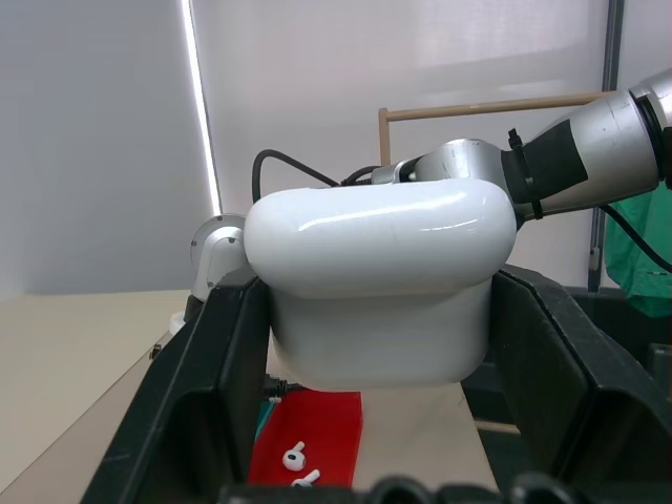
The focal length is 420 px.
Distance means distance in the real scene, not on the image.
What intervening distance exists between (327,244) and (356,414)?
316mm

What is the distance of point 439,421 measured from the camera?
35.1 cm

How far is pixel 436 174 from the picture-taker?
283 millimetres

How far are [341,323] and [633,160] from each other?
24.2 centimetres

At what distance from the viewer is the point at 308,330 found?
0.092 meters

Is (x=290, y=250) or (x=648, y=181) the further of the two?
(x=648, y=181)

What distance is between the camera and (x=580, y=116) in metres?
0.259

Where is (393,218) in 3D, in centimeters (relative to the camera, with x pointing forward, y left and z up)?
(7.6, -1.0, 0.7)

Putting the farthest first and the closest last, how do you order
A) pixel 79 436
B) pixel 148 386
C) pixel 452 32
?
1. pixel 452 32
2. pixel 79 436
3. pixel 148 386

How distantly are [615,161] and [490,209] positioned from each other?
8.86 inches

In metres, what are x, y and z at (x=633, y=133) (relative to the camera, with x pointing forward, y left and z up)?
(0.238, -0.175, 0.072)

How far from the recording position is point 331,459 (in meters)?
0.316

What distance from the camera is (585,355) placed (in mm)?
61

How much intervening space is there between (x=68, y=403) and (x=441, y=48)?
109.0 cm

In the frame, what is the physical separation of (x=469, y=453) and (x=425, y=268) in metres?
0.293

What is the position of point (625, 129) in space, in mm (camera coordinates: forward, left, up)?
(241, -172, 75)

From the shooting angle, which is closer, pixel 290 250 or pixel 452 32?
pixel 290 250

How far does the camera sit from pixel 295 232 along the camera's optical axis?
0.252 feet

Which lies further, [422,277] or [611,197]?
[611,197]

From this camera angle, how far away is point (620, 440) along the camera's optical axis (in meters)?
0.061

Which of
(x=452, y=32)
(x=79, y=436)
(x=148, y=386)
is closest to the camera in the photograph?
(x=148, y=386)

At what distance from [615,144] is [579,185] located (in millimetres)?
30

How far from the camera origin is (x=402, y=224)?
75 mm
